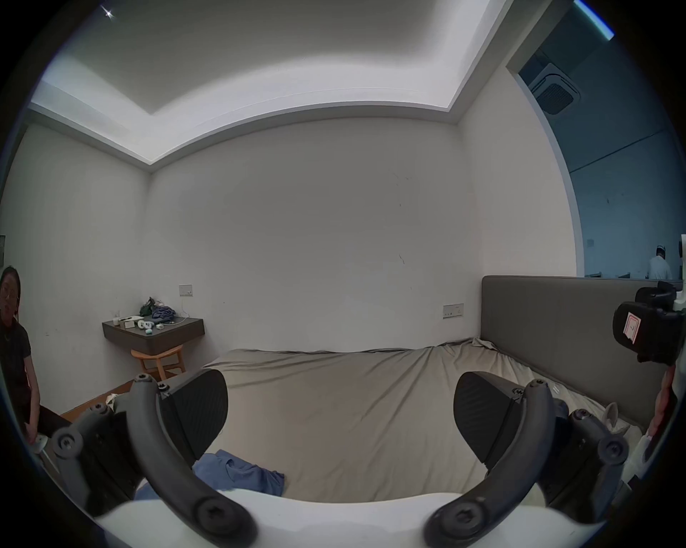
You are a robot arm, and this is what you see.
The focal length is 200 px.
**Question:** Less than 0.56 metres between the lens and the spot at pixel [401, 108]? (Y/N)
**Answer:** N

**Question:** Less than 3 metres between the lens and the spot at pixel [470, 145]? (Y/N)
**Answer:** Y

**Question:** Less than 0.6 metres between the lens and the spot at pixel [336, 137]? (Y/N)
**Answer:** N

